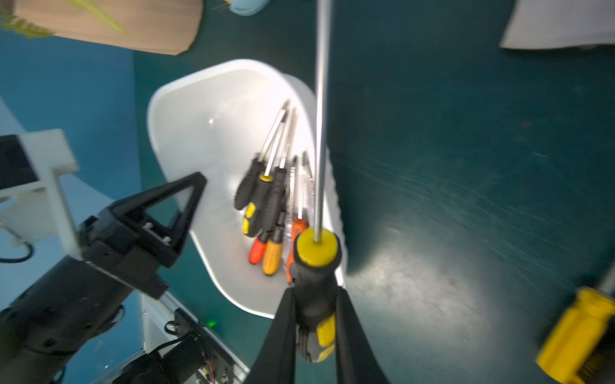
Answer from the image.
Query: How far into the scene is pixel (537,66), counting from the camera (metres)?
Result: 0.154 m
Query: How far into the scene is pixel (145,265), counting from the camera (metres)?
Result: 0.174 m
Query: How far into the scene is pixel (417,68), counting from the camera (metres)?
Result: 0.194 m
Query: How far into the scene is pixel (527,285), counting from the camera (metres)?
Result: 0.173 m
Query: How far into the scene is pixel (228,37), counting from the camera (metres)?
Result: 0.314 m
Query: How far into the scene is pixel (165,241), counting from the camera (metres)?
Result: 0.195 m
